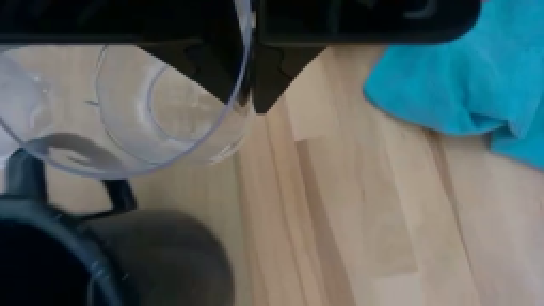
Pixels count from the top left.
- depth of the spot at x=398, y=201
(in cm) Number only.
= 28.1
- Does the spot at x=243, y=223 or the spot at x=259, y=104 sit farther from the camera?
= spot at x=243, y=223
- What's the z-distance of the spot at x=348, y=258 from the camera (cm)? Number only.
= 27.9
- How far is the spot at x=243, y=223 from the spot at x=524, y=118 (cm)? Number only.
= 27.7
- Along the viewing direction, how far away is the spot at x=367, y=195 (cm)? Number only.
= 28.7
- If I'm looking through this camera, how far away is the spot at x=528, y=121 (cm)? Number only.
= 23.5
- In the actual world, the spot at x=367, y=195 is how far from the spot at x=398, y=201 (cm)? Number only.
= 3.2
